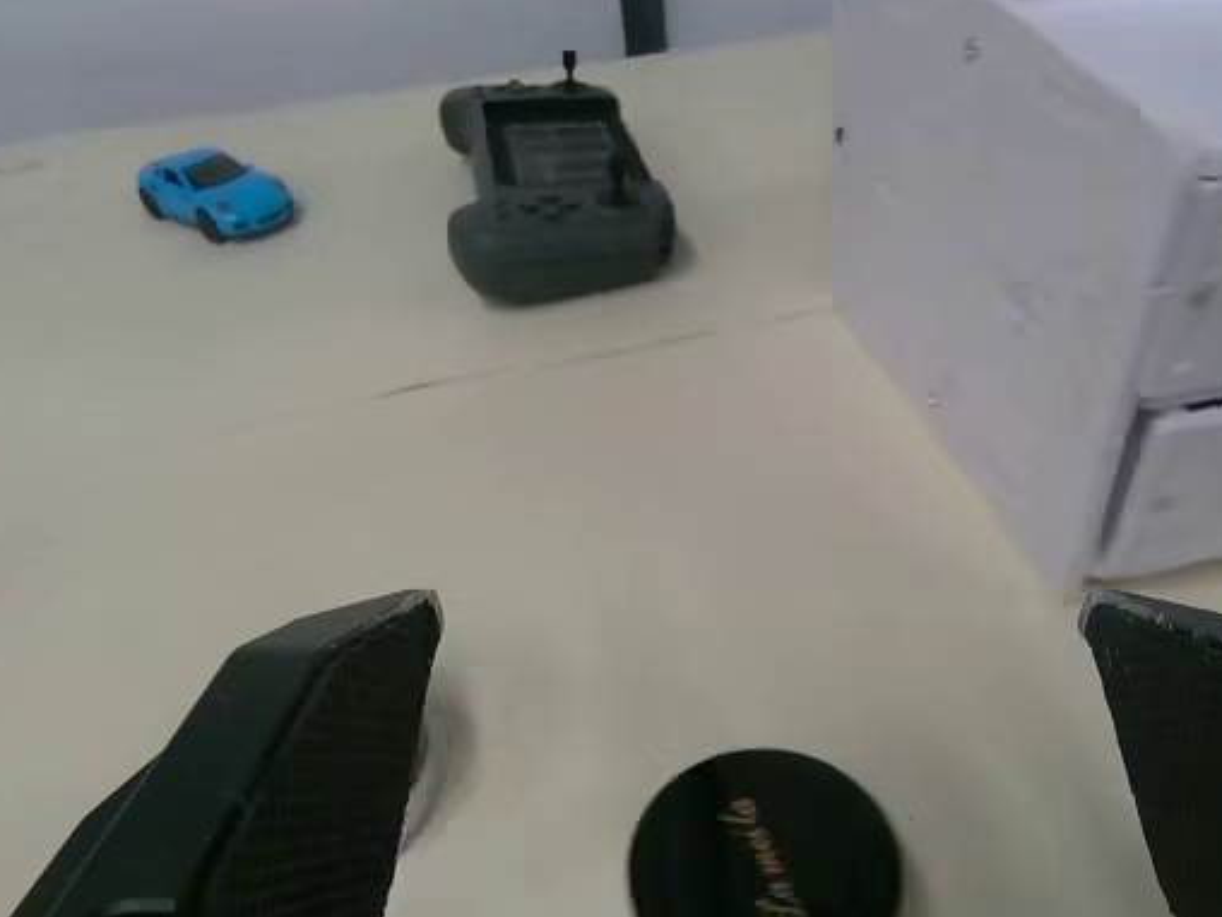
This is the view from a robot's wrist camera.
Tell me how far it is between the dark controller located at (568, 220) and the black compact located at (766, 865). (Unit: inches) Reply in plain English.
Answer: The distance of the dark controller located at (568, 220) from the black compact located at (766, 865) is about 11.2 inches.
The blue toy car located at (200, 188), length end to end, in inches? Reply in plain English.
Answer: End to end, the blue toy car located at (200, 188) spans about 2.9 inches.
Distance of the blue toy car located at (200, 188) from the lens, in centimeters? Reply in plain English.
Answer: The blue toy car located at (200, 188) is at a depth of 45.5 centimeters.
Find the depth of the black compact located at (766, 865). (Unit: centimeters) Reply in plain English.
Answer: The range from the camera to the black compact located at (766, 865) is 17.7 centimeters.
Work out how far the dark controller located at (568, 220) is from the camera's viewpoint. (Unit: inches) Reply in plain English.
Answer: The dark controller located at (568, 220) has a depth from the camera of 15.0 inches.
